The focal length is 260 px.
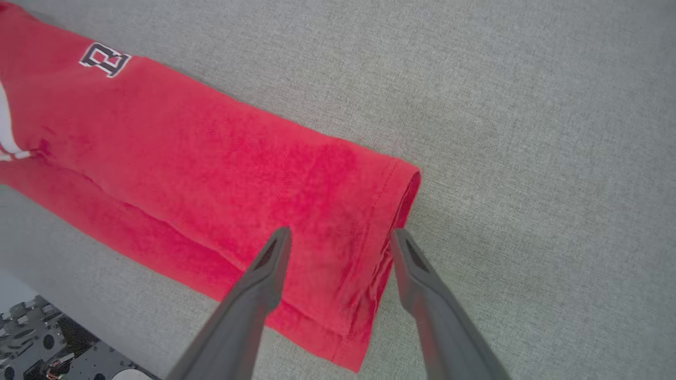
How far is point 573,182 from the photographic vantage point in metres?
0.167

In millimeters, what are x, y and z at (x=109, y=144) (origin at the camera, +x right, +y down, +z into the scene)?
(-164, -32, 182)

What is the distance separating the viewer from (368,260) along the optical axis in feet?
0.482

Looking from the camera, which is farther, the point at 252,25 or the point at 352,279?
the point at 252,25

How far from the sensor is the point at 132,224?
0.187m

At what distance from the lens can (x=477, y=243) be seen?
6.53 inches

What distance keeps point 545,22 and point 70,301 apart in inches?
17.08

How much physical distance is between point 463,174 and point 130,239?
0.240m

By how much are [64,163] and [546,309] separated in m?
0.349

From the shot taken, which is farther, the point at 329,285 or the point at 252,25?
the point at 252,25

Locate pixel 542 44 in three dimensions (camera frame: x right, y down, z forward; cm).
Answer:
(15.2, -10.7, 18.7)

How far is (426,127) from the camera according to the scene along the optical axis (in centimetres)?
17.9

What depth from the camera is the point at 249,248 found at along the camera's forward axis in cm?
16.3

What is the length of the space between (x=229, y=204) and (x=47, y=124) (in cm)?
15.7

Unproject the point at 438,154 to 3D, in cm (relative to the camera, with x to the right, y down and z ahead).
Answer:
(6.8, -2.3, 17.5)

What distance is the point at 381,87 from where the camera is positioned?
185mm

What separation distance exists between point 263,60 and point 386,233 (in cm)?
15.6

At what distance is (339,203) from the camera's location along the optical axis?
156mm

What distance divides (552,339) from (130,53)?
37.2 cm

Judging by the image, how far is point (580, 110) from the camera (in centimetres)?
17.6
